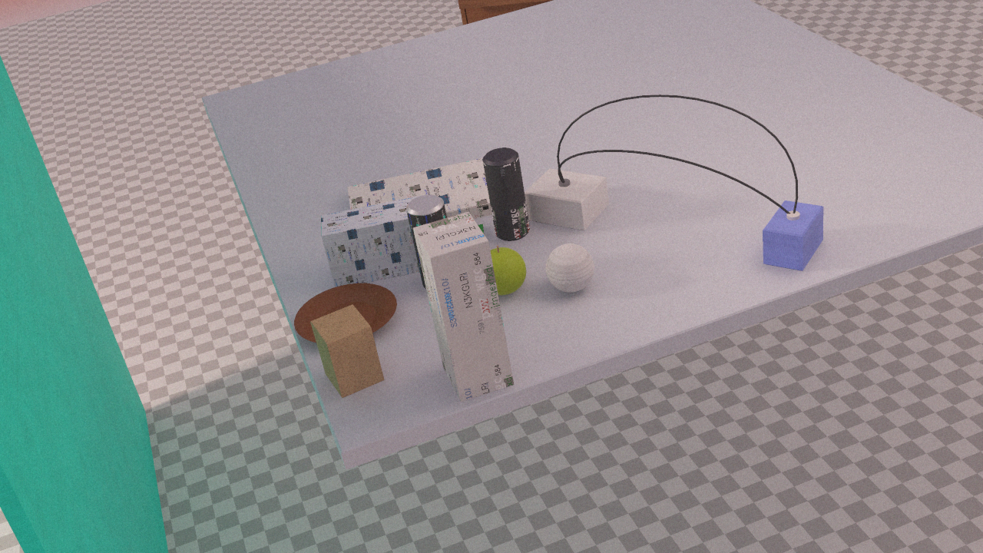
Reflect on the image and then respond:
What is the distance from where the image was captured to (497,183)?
1.65m

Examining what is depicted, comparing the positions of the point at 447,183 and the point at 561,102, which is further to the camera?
the point at 561,102

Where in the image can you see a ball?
(570, 267)

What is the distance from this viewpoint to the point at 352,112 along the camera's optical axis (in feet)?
7.21

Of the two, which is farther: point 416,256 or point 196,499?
point 196,499

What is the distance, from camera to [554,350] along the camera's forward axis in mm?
1462

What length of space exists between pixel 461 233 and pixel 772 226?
458 mm

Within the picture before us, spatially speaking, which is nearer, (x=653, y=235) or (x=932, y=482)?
(x=653, y=235)

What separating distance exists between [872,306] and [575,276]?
1.34 m

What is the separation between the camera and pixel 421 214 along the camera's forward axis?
5.071 feet

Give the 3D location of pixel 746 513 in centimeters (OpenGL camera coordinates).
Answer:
(48.1, -44.7, -214.6)

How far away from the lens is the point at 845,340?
8.308ft

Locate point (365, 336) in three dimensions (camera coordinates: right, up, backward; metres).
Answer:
(-0.157, -0.074, -1.420)

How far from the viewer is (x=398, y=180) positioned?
188.0 cm

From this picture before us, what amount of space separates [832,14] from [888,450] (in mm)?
2313

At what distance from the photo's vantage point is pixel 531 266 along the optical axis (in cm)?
163.9

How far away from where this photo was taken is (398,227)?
5.339ft

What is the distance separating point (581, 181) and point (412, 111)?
55.0 centimetres
